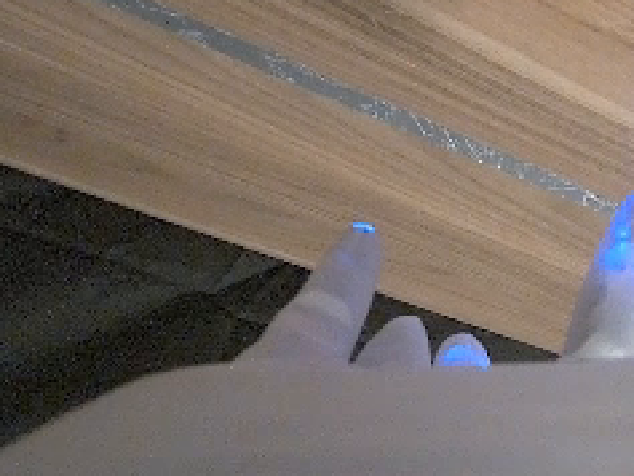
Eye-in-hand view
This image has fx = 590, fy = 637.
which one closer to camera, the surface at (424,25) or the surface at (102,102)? the surface at (424,25)
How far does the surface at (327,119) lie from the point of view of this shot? 42.1 centimetres
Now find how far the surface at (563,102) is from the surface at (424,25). 8.7 centimetres
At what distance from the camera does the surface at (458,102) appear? 36.3 centimetres
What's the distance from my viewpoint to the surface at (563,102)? 33.1 centimetres
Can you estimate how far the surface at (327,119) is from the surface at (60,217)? 30.1 centimetres
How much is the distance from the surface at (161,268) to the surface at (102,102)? 16.4 centimetres
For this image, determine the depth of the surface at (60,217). 62.3 centimetres
